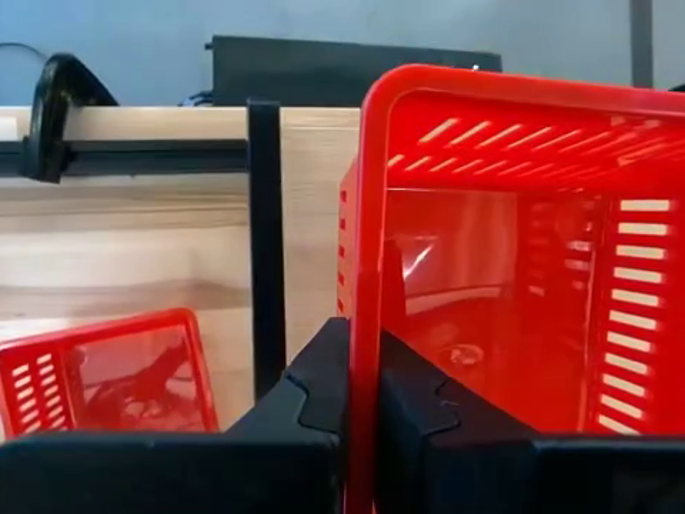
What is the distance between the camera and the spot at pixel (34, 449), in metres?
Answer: 0.032
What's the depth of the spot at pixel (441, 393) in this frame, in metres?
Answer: 0.070
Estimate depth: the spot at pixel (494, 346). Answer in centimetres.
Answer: 19.9
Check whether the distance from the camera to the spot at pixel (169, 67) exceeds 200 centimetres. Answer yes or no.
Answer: no
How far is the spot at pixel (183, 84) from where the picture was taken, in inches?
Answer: 39.2
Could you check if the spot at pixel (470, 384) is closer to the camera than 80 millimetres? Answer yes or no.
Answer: no
